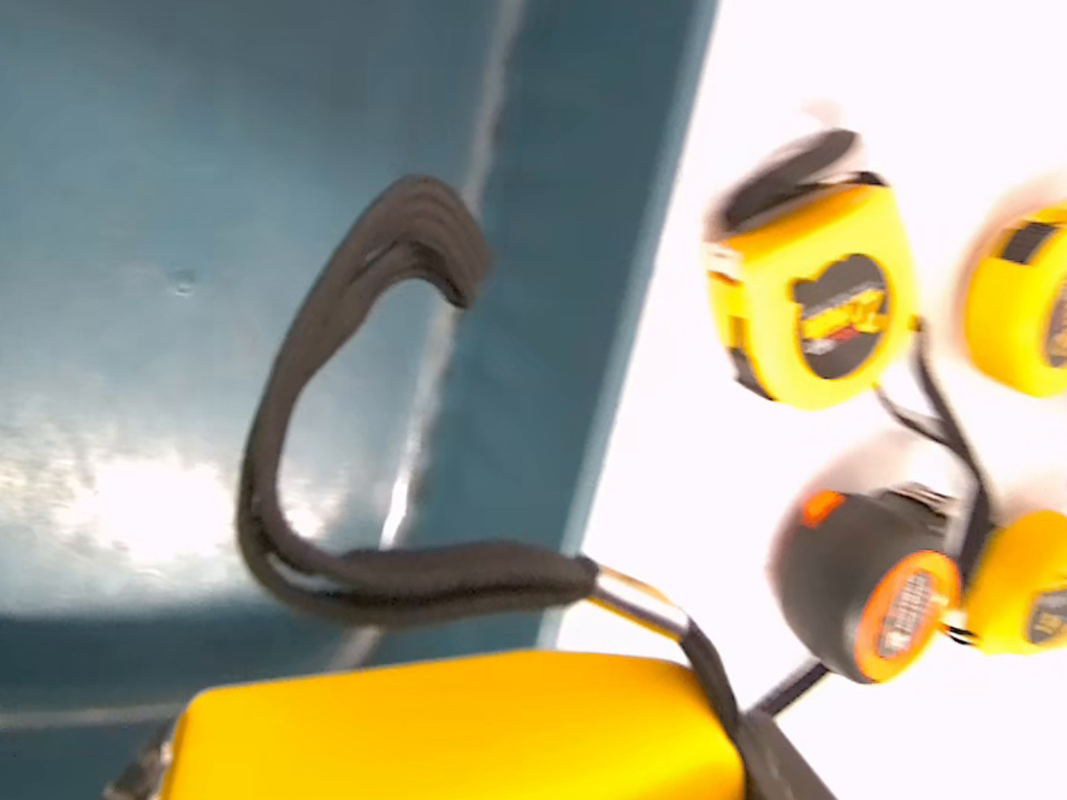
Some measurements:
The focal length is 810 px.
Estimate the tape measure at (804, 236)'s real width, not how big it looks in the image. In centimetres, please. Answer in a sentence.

The breadth of the tape measure at (804, 236) is about 5.9 centimetres.

